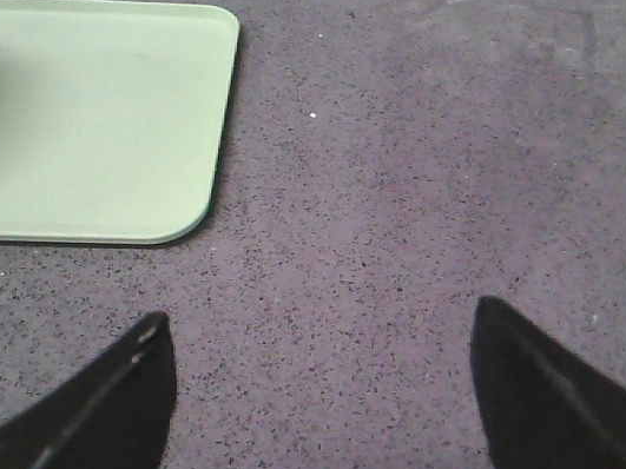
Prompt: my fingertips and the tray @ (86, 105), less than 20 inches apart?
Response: Yes.

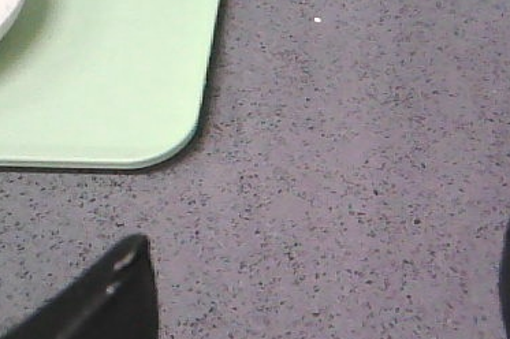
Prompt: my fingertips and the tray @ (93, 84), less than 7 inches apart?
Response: No.

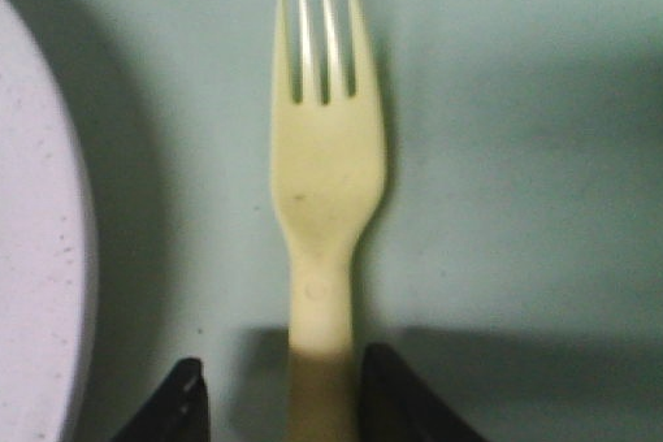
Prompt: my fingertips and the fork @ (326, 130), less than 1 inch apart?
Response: No.

